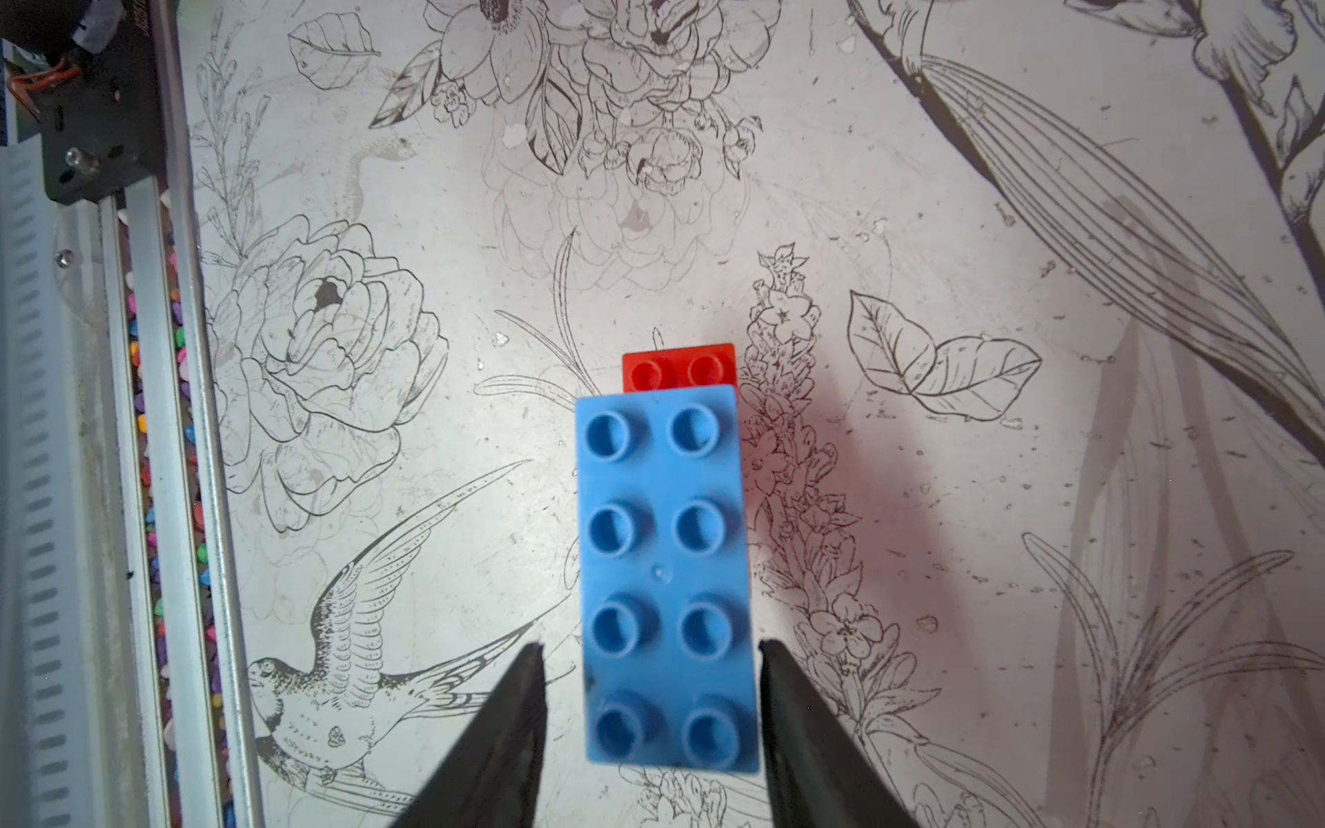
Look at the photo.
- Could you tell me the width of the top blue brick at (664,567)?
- 0.031 metres.
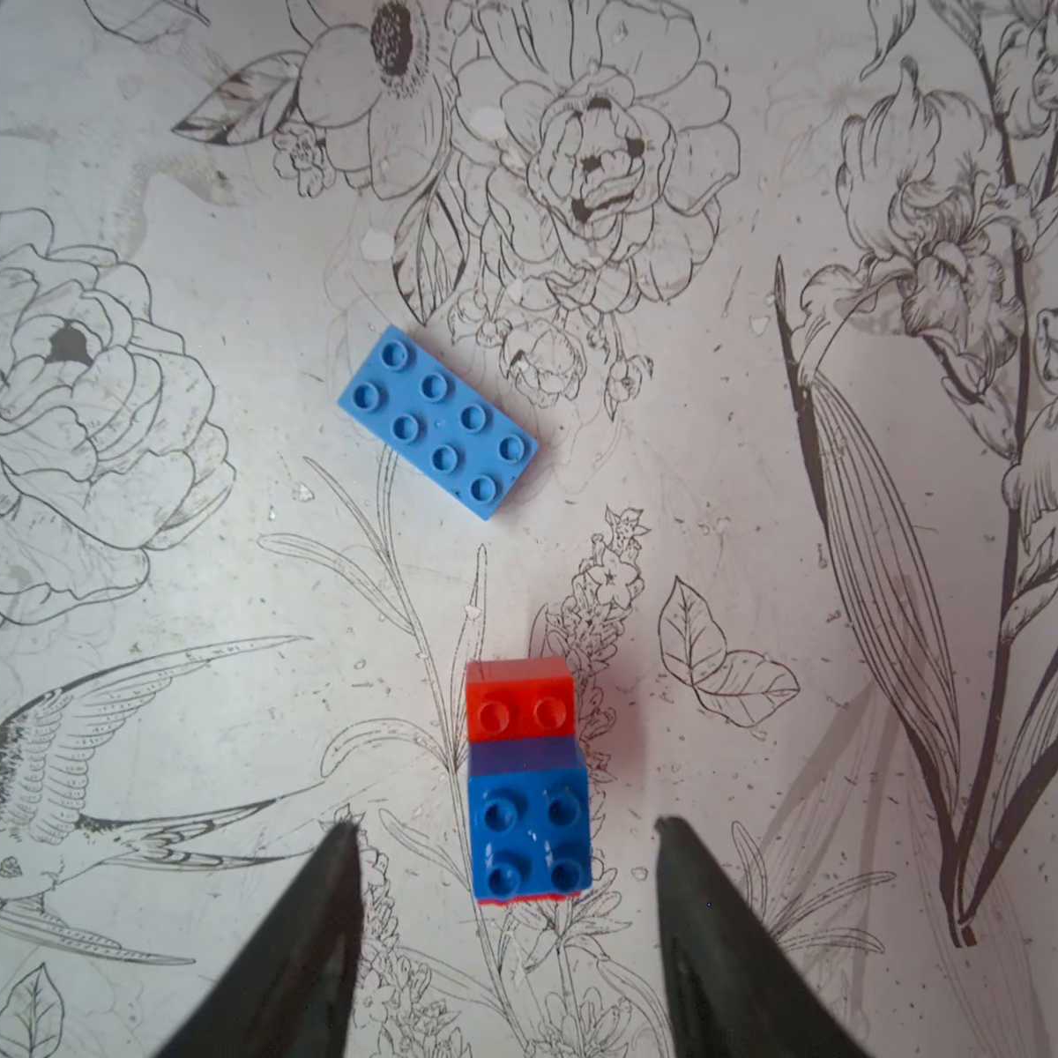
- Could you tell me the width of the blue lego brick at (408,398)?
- 0.031 metres.
